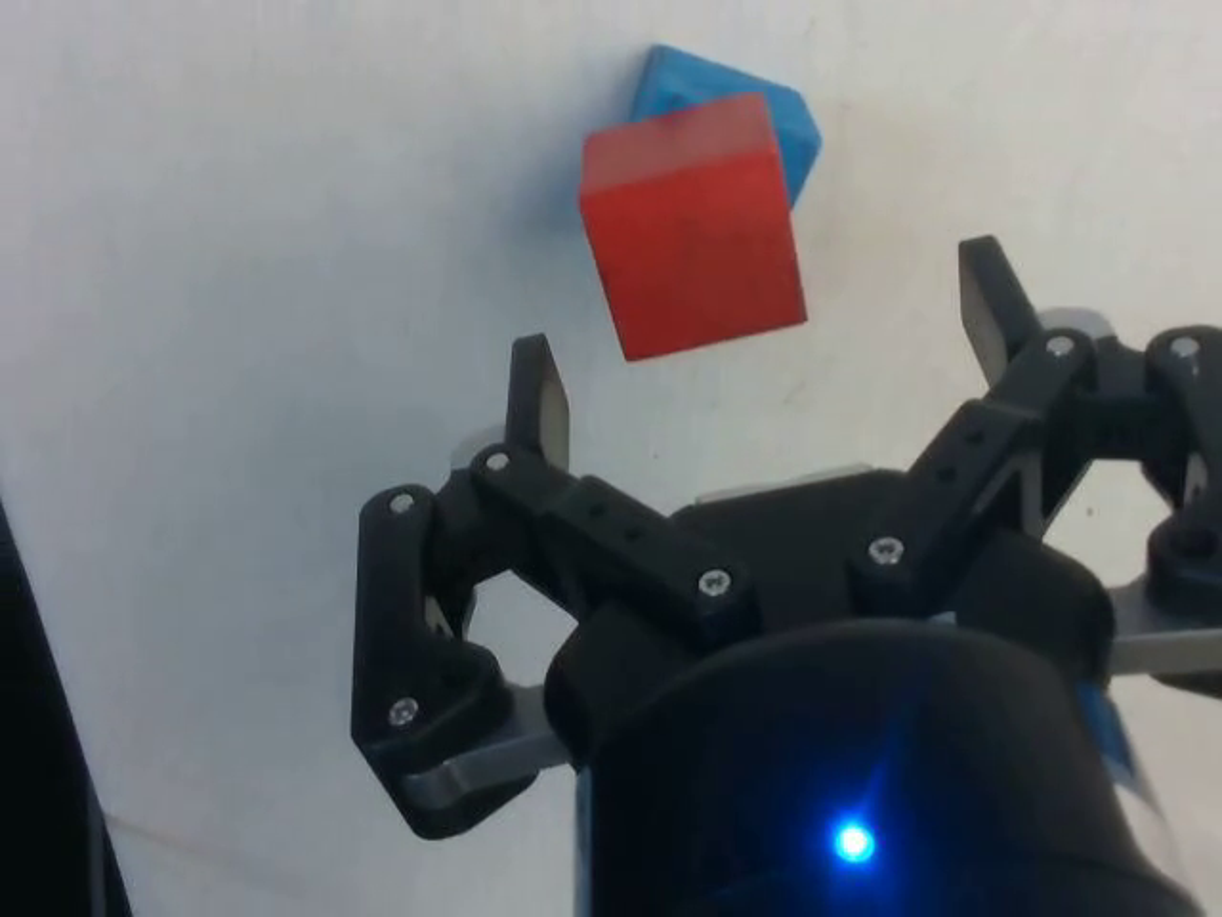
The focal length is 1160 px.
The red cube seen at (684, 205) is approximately five centimetres in width.
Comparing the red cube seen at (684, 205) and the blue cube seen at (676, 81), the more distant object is the blue cube.
